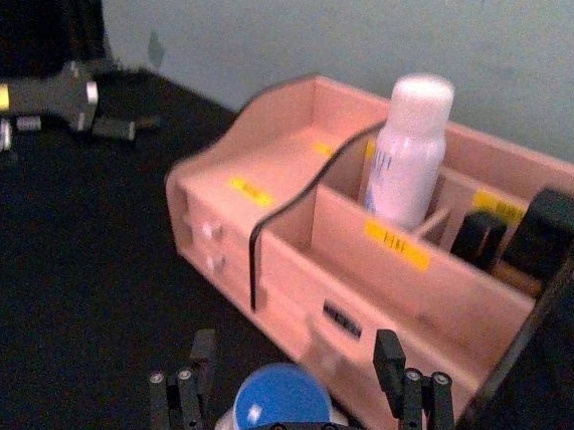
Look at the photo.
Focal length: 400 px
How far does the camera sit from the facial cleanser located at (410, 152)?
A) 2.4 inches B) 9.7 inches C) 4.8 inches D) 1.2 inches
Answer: B) 9.7 inches
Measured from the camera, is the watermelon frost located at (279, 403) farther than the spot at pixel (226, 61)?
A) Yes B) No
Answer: B) No
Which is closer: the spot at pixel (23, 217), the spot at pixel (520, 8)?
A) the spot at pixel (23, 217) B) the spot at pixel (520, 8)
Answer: B) the spot at pixel (520, 8)
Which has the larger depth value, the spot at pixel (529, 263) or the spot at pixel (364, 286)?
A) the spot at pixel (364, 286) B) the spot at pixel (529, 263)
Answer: A) the spot at pixel (364, 286)
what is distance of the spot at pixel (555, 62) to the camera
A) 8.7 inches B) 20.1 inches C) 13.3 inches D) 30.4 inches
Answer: C) 13.3 inches
